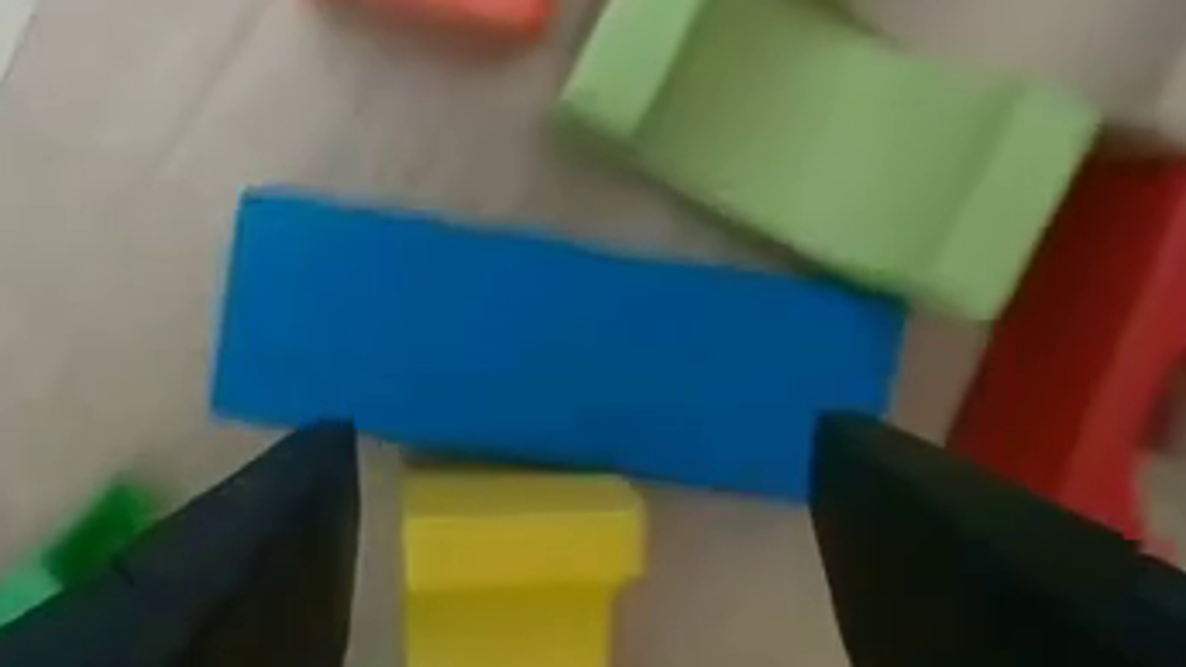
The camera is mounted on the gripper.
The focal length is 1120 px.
[request] Estimate the physical length of the blue bar at <507, 345> from the picture. (Unit: millimeters)
[reply] Looks like 88 millimetres.
[request] How wide does the blue bar at <507, 345> measure? (Unit: millimeters)
[reply] About 29 millimetres.
[request] Looking at this photo, what's the depth of the blue bar at <507, 345>? (Unit: millimeters)
[reply] The camera is 145 millimetres from the blue bar at <507, 345>.
